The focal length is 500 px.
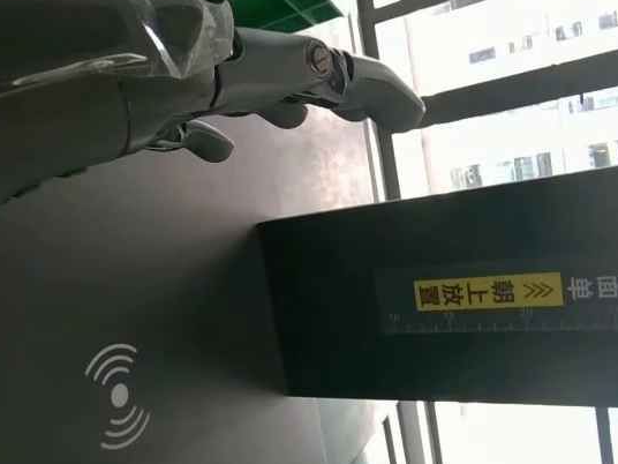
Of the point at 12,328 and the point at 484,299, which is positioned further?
the point at 484,299

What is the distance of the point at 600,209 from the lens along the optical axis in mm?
302

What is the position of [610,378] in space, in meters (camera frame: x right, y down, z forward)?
(0.186, 0.090, 0.308)

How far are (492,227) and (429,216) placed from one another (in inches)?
1.68

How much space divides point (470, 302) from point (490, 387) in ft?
0.20

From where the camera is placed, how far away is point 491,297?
0.34m

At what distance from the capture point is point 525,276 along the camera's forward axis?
1.068ft

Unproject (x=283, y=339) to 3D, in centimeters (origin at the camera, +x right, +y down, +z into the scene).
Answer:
(-2.3, 9.2, 41.9)

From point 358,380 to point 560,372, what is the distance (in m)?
0.14

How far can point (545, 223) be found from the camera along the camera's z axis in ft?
1.04

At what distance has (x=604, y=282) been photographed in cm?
30.5

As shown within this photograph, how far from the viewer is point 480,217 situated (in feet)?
1.10

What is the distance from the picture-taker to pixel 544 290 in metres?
0.32

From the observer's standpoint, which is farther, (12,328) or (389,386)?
(389,386)

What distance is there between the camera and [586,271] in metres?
0.31

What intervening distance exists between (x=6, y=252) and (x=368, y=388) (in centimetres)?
27.2

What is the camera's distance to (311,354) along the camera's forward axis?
15.96 inches

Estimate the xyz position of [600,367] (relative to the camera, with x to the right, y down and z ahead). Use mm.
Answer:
(181, 84, 310)

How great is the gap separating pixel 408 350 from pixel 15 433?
25.6 cm

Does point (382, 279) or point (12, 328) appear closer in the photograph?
point (12, 328)

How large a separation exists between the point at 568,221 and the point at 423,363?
0.14 m
